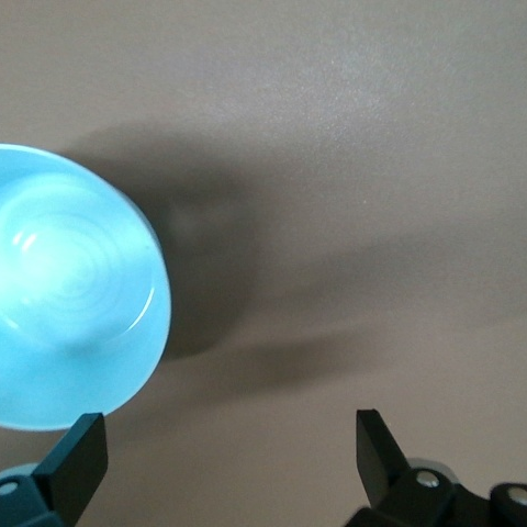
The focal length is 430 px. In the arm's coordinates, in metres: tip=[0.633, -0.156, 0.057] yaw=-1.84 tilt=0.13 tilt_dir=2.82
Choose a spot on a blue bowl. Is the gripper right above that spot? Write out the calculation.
Blue bowl: pixel (38, 310)
Spot straight below the gripper: (239, 345)
Error right in the image ≈ -0.105 m
Error up in the image ≈ 0.022 m
Image right, in the arm's axes = (cos(yaw), sin(yaw)) = (cos(-1.84), sin(-1.84)) = (-0.266, -0.964)
Image up, in the arm's axes = (-sin(yaw), cos(yaw)) = (0.964, -0.266)
Move = error right × image right + error up × image up = -0.105 × (-0.266, -0.964) + 0.022 × (0.964, -0.266) = (0.049, 0.095) m
New position = tip + move = (0.633, -0.156) + (0.049, 0.095) = (0.682, -0.061) m
Length of the move = √(0.049² + 0.095²) = 0.107 m
Lined up (within 0.02 m)? 0.107 ≥ 0.02, so no
